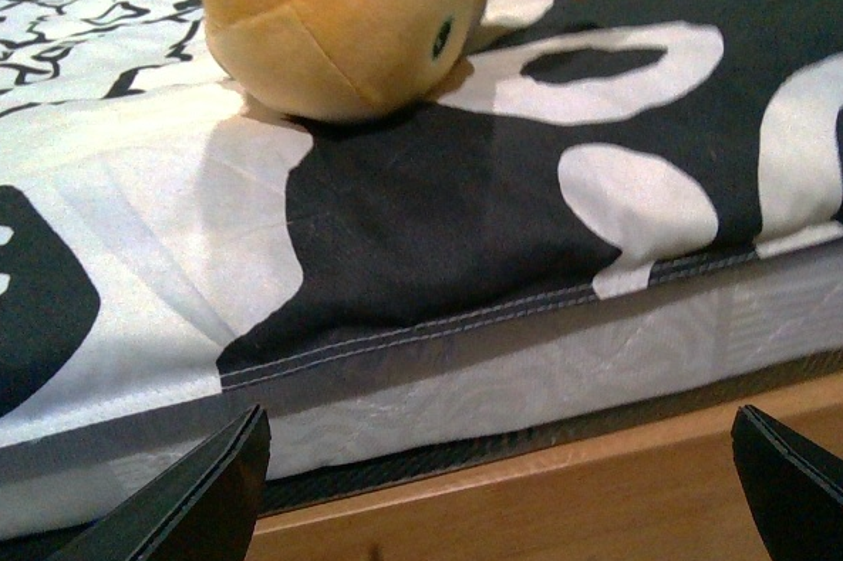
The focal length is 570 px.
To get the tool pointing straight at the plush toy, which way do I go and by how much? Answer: Left by 44 mm / up by 53 mm.
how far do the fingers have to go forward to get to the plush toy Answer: 113 mm.
